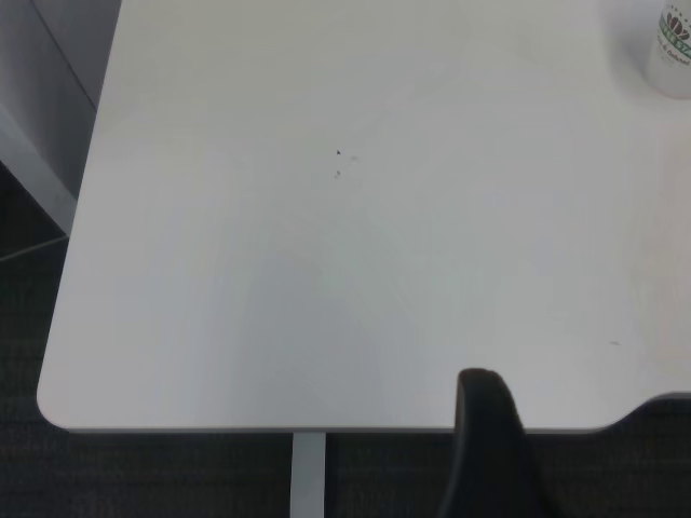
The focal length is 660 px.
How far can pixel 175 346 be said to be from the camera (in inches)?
20.19

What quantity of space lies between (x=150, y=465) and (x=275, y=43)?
963 mm

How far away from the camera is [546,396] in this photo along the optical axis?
0.483 m

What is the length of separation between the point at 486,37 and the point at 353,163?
18.6 centimetres

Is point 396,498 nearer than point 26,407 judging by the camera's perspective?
Yes

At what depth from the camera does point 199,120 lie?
606 millimetres

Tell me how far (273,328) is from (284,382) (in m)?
0.044

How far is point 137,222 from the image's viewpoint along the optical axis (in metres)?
0.563

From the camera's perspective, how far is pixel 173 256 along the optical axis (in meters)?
0.547

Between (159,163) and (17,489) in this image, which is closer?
(159,163)

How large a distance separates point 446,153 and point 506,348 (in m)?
0.181

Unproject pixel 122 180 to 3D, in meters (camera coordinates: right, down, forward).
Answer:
(-0.201, -0.076, 0.582)

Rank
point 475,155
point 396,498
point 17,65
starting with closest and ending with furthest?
1. point 475,155
2. point 17,65
3. point 396,498

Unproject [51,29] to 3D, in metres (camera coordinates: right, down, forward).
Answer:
(-0.338, -0.267, 0.749)

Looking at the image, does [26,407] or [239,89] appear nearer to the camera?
[239,89]

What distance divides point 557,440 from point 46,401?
1.050m

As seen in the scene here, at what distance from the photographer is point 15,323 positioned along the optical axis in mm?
1460

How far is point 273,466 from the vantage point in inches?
51.08

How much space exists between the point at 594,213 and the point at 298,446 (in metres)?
0.904

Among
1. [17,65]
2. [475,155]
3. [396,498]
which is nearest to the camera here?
[475,155]

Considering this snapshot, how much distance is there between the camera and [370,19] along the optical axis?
0.647m

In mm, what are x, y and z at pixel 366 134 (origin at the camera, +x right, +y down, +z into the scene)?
(12, -119, 590)

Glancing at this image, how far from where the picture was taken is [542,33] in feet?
2.060
